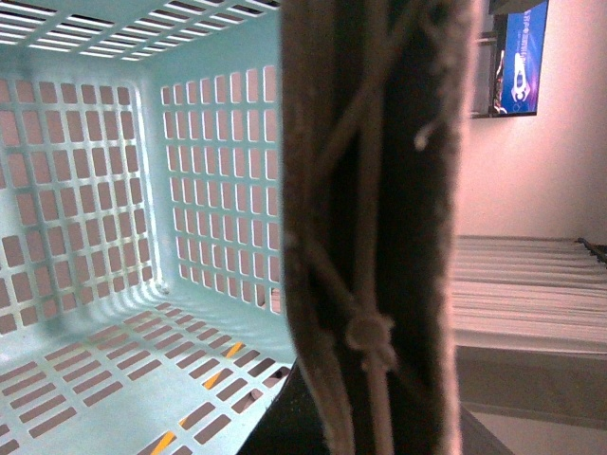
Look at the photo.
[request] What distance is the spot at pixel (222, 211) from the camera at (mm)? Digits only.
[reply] 306
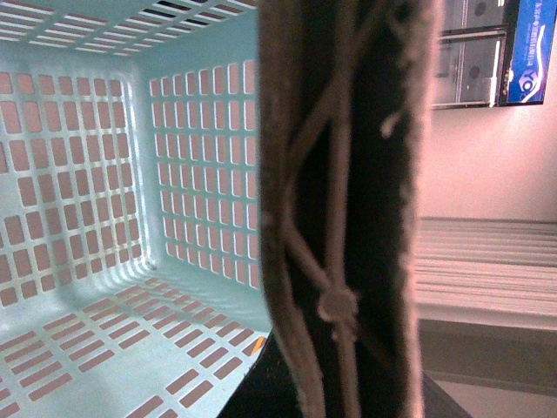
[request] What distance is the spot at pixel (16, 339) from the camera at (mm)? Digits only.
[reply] 266
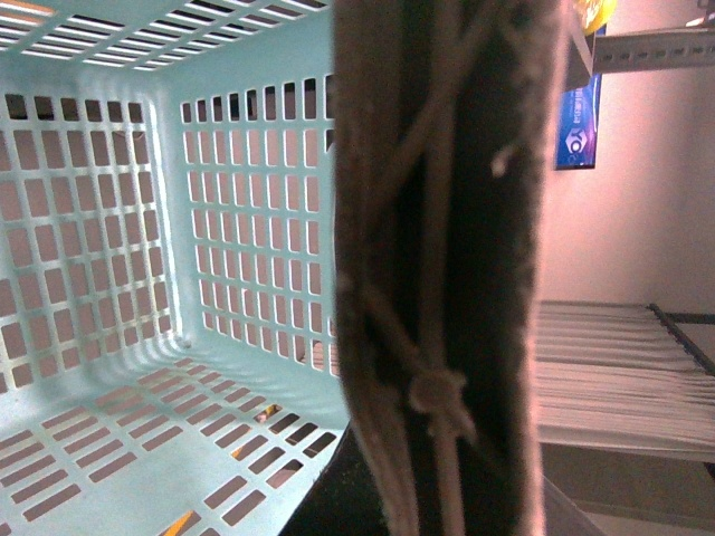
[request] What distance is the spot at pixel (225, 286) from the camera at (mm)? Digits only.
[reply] 336
